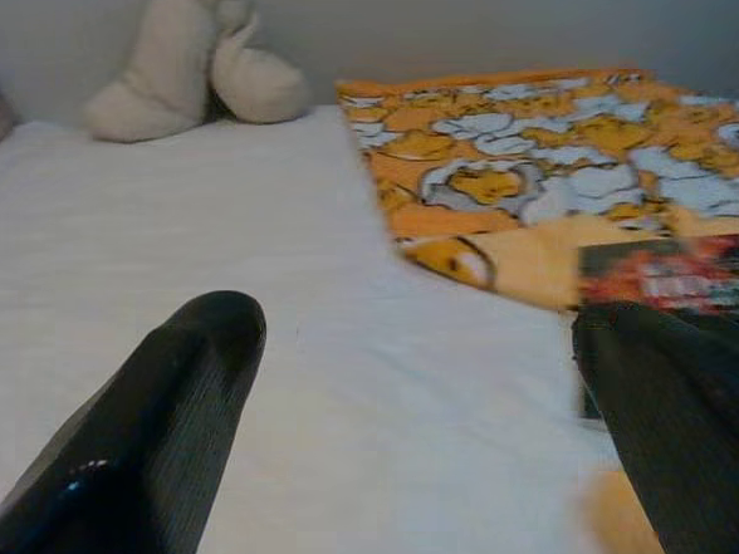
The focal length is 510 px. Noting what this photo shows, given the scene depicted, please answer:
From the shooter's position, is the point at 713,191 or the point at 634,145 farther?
the point at 634,145

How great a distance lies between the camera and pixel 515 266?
19.51 inches

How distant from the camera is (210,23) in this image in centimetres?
100.9

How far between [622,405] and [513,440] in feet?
0.919

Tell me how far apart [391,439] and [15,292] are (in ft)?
1.530

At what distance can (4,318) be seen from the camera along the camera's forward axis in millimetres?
528

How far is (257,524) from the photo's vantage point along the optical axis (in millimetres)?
318

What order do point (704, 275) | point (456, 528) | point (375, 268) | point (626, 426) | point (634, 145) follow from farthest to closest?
point (634, 145)
point (375, 268)
point (704, 275)
point (456, 528)
point (626, 426)

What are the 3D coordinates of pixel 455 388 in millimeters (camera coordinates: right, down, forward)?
(66, 86, 393)

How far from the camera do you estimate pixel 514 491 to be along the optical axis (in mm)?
316

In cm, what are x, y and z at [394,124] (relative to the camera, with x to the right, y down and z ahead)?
(4.7, -28.3, 95.5)

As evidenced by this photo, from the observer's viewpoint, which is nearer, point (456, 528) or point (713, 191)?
point (456, 528)

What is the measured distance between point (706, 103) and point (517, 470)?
908 mm

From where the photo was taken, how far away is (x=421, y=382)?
40.2cm

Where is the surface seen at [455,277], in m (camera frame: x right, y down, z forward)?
(0.087, 0.001, 0.512)

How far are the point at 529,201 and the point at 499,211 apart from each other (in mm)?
48

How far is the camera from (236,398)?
0.300ft

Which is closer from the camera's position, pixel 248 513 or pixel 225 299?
pixel 225 299

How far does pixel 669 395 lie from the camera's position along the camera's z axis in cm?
7.2

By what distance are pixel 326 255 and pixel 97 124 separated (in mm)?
710

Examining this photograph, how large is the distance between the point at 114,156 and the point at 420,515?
90.1 cm

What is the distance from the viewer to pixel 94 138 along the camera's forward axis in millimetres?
1077

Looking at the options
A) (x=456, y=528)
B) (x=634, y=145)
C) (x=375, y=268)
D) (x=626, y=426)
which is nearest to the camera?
(x=626, y=426)
